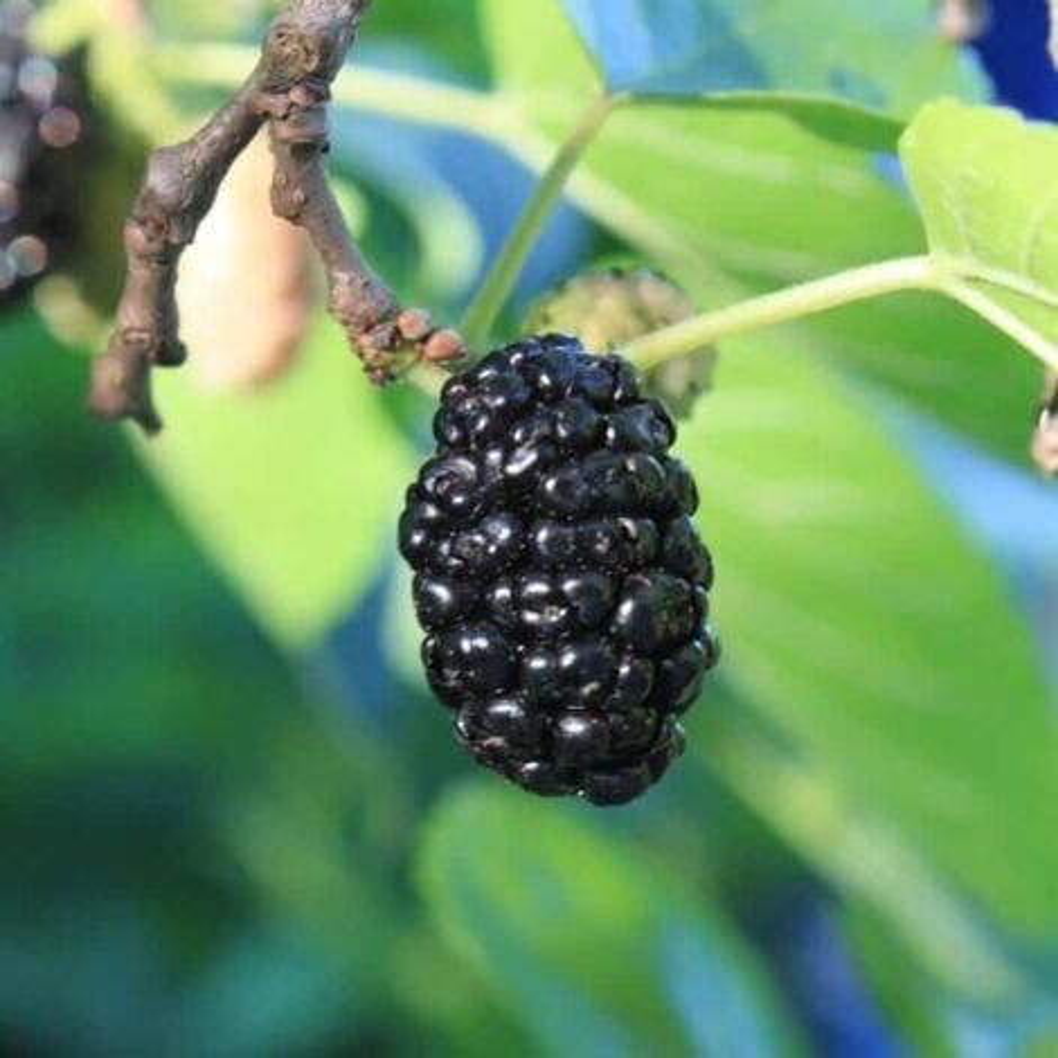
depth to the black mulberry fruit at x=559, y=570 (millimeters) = 214
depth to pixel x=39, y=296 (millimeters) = 294
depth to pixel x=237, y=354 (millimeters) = 306
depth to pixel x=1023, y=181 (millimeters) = 215
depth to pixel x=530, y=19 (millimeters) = 290
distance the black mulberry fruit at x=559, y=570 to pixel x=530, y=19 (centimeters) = 8.4
